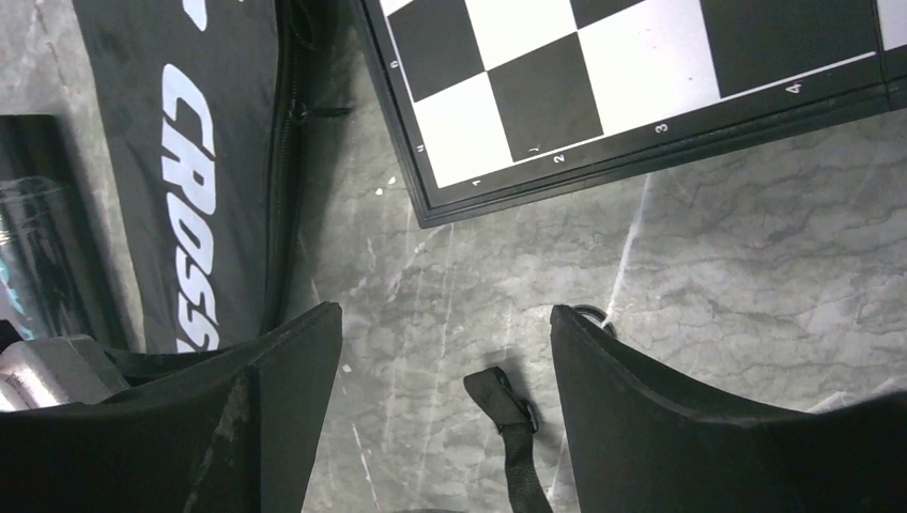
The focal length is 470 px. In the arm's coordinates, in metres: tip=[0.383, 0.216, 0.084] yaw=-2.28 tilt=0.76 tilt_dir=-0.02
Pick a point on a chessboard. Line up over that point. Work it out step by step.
Chessboard: pixel (552, 96)
Where the gripper would land: (533, 254)
Error right in the image ≈ 0.014 m
Error up in the image ≈ 0.066 m
Image right, in the arm's axes = (cos(yaw), sin(yaw)) = (cos(-2.28), sin(-2.28)) = (-0.651, -0.759)
Image up, in the arm's axes = (-sin(yaw), cos(yaw)) = (0.759, -0.651)
Move = error right * image right + error up * image up = 0.014 * (-0.651, -0.759) + 0.066 * (0.759, -0.651) = (0.041, -0.054) m
New position = tip + move = (0.383, 0.216) + (0.041, -0.054) = (0.424, 0.162) m
Length of the move = sqrt(0.041^2 + (-0.054)^2) = 0.068 m
Lined up before moving (within 0.02 m)? 0.068 >= 0.02, so no
